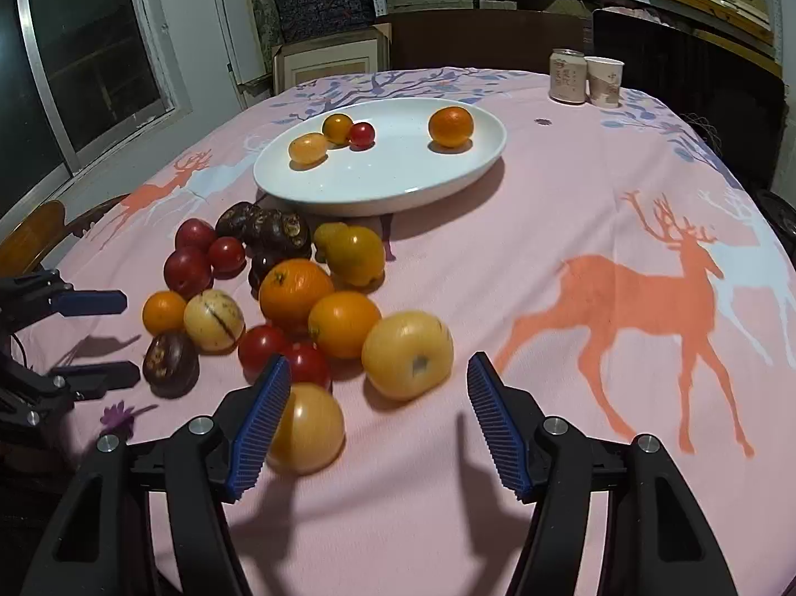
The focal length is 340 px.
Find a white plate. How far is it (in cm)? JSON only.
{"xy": [404, 172], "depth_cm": 31.8}
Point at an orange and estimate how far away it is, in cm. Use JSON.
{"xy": [343, 318], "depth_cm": 16.5}
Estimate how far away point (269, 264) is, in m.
0.22
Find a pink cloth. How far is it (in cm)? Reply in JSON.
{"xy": [410, 523], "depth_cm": 11.2}
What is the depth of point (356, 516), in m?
0.12
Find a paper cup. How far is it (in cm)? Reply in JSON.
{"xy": [605, 72], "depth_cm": 39.8}
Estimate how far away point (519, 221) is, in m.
0.25
